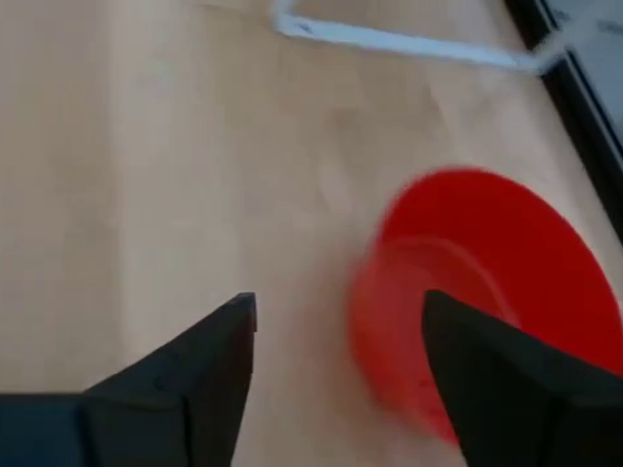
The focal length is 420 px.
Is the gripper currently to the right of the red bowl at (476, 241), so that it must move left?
no
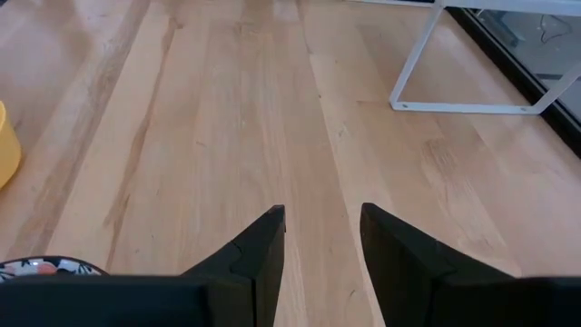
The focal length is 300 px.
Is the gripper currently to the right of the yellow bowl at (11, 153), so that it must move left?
yes
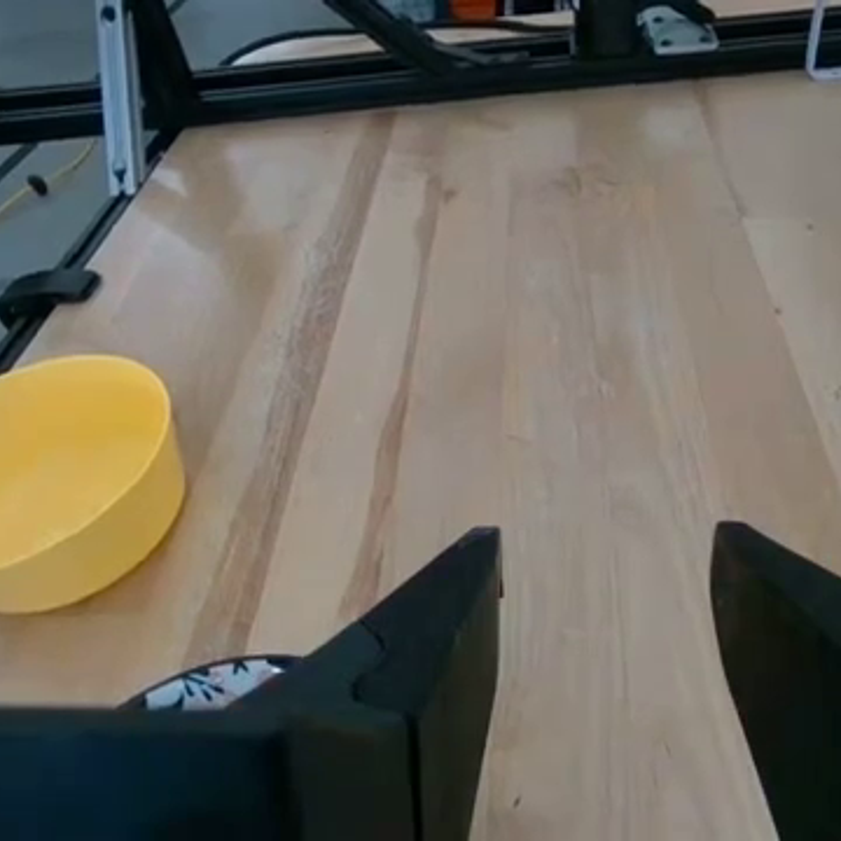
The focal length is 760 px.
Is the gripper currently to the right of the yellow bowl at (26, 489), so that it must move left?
yes
